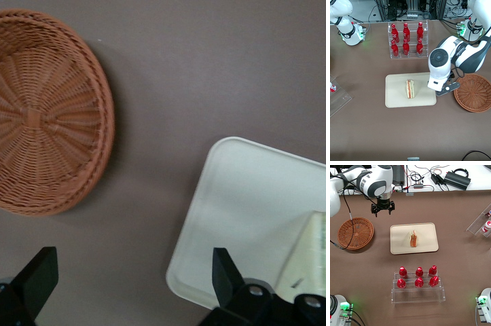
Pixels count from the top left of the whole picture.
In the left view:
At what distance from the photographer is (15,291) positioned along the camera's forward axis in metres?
0.109

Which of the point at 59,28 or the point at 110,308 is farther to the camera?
the point at 110,308

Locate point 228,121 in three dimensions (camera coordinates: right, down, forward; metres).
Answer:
(0.092, -0.059, 0.373)

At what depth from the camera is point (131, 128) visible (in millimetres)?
401

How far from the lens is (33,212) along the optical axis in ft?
1.307

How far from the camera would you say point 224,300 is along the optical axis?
11.8cm

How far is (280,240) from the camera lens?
0.382m

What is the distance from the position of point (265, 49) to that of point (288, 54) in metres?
0.030

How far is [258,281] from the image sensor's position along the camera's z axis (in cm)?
39.6

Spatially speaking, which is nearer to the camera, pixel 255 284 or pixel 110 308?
pixel 255 284

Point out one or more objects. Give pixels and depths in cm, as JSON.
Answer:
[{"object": "pale tray", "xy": [243, 197], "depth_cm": 38.3}, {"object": "basket", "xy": [26, 109], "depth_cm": 41.6}]

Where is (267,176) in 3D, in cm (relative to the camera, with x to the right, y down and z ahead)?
(14.7, 1.9, 37.2)

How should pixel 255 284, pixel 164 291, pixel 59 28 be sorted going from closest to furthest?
pixel 255 284
pixel 59 28
pixel 164 291

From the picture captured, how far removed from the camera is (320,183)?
0.360 m

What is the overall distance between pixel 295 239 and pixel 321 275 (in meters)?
0.061

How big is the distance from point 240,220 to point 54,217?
0.311 meters

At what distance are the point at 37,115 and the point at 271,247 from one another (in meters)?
0.412

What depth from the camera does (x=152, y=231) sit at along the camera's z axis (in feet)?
1.380
